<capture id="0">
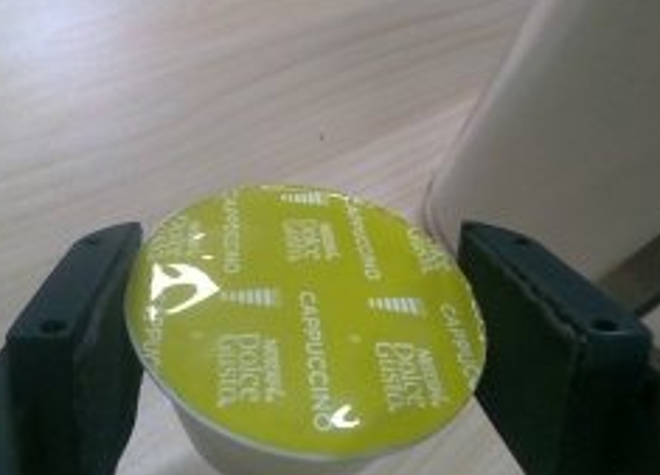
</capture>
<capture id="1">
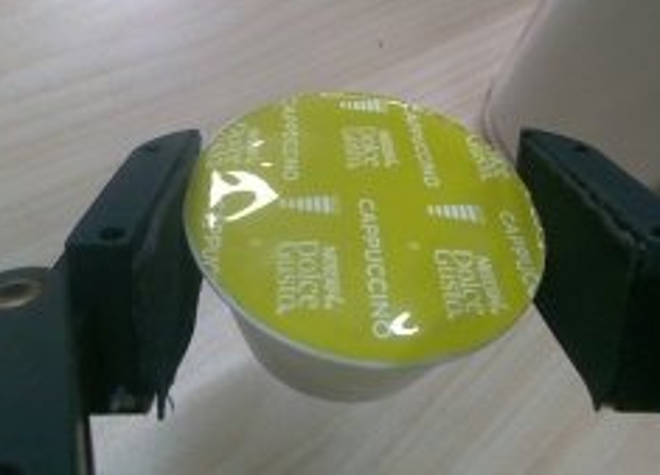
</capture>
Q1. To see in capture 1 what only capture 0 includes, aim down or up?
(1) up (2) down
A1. 1

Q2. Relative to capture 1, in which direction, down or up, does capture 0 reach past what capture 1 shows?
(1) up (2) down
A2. 1

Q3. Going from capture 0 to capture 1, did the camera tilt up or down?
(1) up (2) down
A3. 2

